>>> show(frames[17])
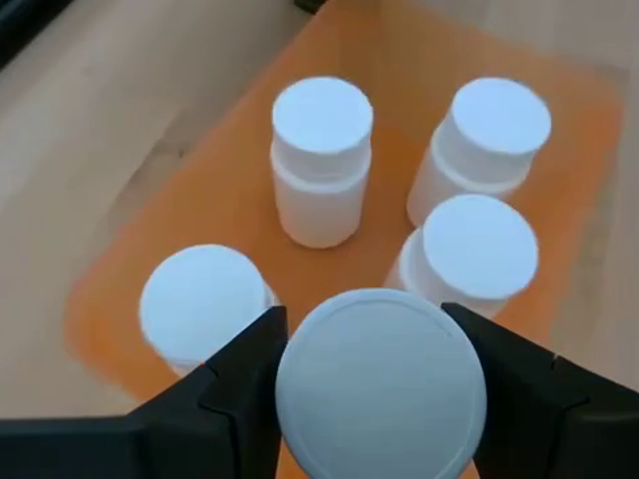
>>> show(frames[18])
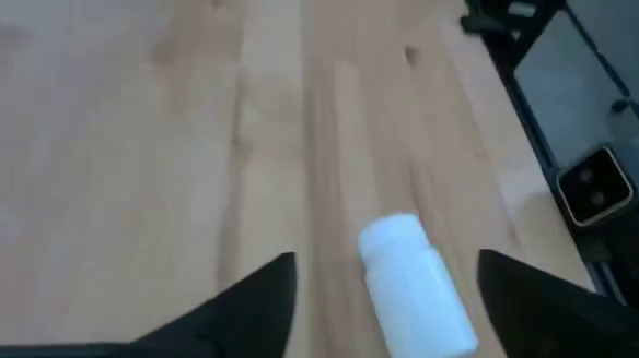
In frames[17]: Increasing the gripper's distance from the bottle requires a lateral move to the right.
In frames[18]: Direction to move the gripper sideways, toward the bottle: right.
